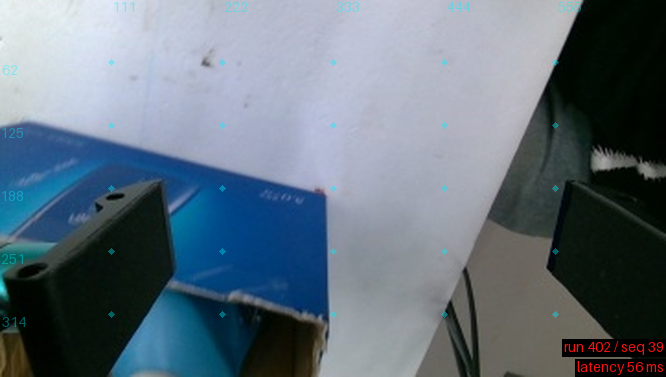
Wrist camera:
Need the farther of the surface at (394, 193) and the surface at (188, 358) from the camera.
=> The surface at (394, 193) is the more distant one.
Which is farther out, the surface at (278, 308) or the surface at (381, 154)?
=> The surface at (381, 154) is further away.
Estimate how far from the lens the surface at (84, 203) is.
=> It's about 8.4 in away.
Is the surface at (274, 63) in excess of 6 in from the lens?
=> Yes.
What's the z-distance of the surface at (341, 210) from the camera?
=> About 13.6 in.
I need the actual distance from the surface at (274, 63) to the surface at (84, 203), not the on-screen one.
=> Roughly 6.5 in in a straight line.
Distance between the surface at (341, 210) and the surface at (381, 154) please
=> I'd say 2.3 in.
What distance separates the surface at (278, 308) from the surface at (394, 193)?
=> Roughly 7.3 in in a straight line.
